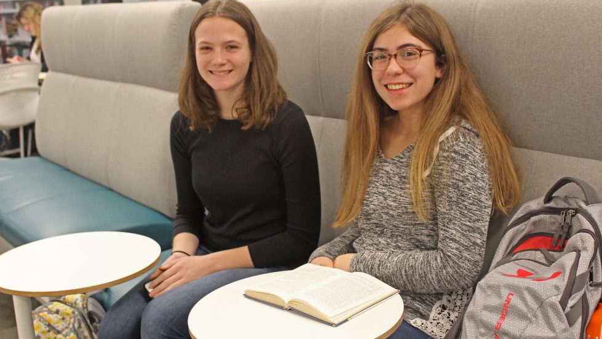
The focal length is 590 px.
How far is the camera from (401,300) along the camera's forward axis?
1393 mm

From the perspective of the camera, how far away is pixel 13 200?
3.06 meters

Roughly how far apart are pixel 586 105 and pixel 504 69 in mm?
240

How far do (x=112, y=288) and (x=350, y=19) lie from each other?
1.33m

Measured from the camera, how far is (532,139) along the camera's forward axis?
5.26 ft

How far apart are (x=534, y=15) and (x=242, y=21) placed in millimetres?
886

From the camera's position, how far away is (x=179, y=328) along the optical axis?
5.39 ft

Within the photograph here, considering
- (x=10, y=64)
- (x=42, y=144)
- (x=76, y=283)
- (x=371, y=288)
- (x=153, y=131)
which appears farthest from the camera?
(x=10, y=64)

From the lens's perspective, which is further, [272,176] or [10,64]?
[10,64]

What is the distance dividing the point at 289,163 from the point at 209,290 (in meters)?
0.45

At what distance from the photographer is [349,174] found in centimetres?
184

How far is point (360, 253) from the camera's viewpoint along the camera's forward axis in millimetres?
1637

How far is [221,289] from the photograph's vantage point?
1517 mm

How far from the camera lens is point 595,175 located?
1.48 m

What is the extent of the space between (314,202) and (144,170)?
129cm

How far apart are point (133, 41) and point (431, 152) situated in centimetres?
196

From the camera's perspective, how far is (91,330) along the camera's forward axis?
85.2 inches

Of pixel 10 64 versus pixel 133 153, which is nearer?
pixel 133 153

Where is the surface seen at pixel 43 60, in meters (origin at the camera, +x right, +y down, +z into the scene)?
(-2.45, -1.04, 5.65)

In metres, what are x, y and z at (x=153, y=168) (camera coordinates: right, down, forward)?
(-0.70, -0.01, 2.82)

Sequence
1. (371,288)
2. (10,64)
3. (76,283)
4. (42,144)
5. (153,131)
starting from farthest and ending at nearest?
(10,64), (42,144), (153,131), (76,283), (371,288)

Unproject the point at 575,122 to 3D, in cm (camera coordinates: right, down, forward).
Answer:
(70, -12, 150)
